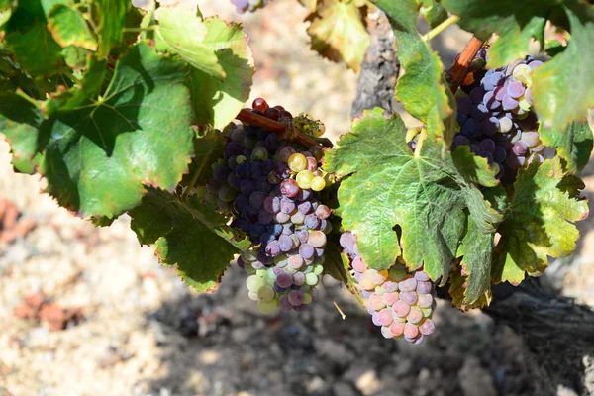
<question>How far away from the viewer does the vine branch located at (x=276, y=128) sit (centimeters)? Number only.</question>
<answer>78.5</answer>
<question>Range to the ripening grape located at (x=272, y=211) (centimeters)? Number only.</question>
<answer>76.7</answer>
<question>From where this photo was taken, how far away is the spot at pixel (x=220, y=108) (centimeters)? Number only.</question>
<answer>71.2</answer>
